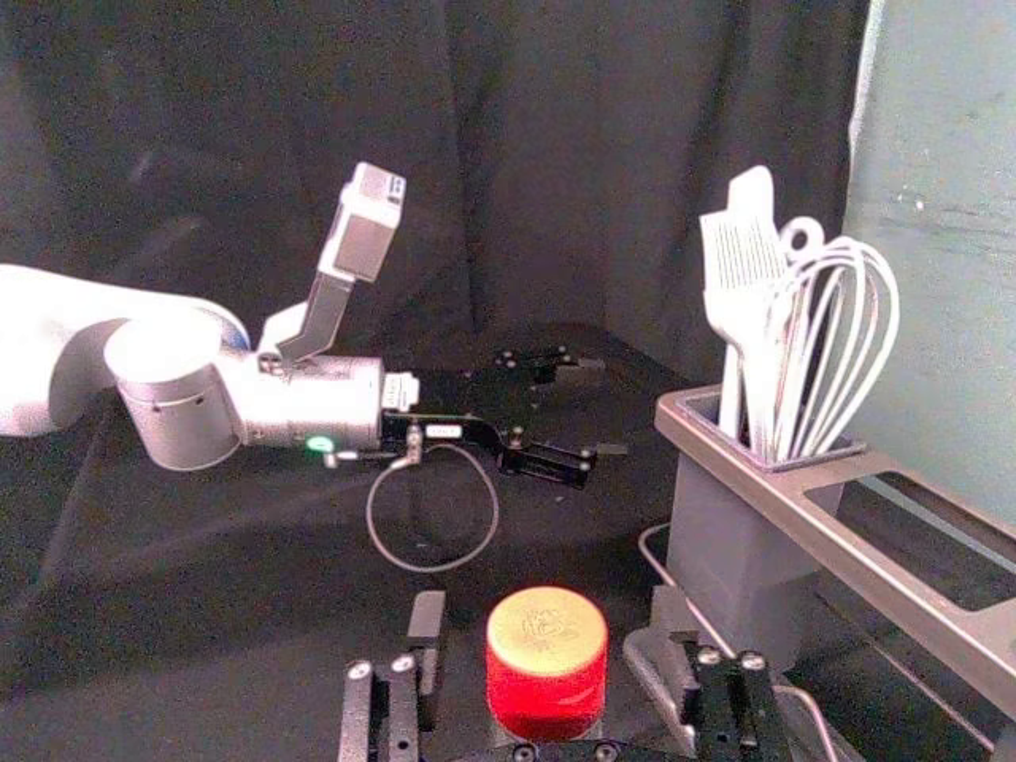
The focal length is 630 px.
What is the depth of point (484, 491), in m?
0.500
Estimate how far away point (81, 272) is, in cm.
69.9
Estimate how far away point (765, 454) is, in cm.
25.1
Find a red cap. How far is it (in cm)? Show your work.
Position in the image: (548, 664)
Edges: (484, 664), (607, 664)
Apparent size = 607 − 484 = 123 px
Actual size ≈ 2.9 cm
Distance from the camera = focal length × actual size / apparent size = 630 × 2.9 / 123 = 14.9 cm
